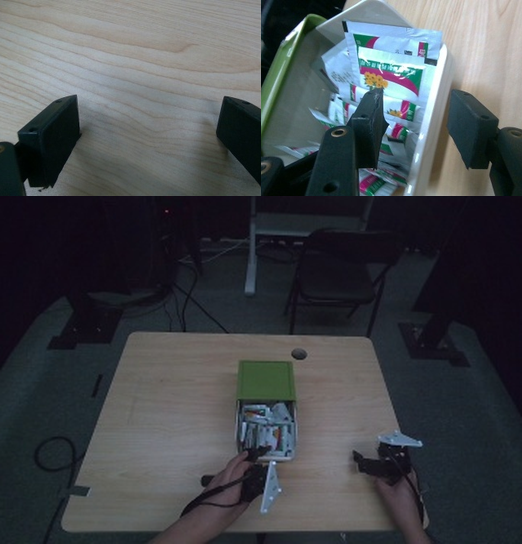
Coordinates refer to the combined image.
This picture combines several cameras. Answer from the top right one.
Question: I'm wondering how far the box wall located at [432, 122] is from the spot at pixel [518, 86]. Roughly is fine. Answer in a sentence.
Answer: The distance is about 8 centimeters.

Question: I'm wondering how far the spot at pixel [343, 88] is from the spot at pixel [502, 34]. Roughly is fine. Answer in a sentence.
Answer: The distance is about 17 centimeters.

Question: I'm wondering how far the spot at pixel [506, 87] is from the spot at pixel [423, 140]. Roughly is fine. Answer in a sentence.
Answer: The distance is about 9 centimeters.

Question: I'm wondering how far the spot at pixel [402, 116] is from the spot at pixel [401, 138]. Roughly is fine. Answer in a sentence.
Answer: The distance is about 2 centimeters.

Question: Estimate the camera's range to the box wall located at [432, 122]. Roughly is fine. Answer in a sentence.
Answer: It's roughly 12 centimeters from the lens.

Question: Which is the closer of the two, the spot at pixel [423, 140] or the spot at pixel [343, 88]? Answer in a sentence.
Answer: The spot at pixel [423, 140] is closer to the camera.

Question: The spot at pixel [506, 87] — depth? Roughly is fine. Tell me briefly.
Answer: Close to 14 centimeters.

